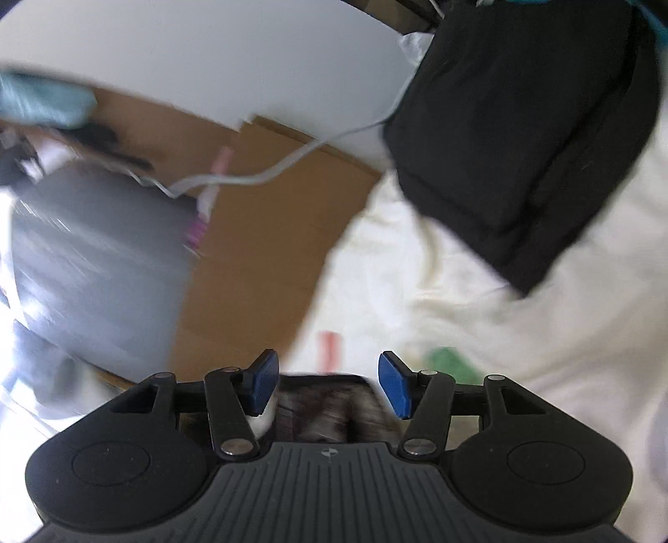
Need the closer of the grey plastic-wrapped bin at 96,267 and the surface at 176,41 to the camera.
A) the grey plastic-wrapped bin at 96,267
B) the surface at 176,41
Answer: B
Judge whether the surface at 365,281 lies more than 0.2 m away from the camera.
A) Yes
B) No
Answer: A
which of the surface at 449,77 and the surface at 107,108 does the camera see from farther away
A) the surface at 449,77
B) the surface at 107,108
Answer: B
What's the spatial distance between the grey plastic-wrapped bin at 96,267 and the surface at 282,342?
A) 0.461 m
B) 0.231 m
C) 0.326 m
D) 0.651 m
Answer: A
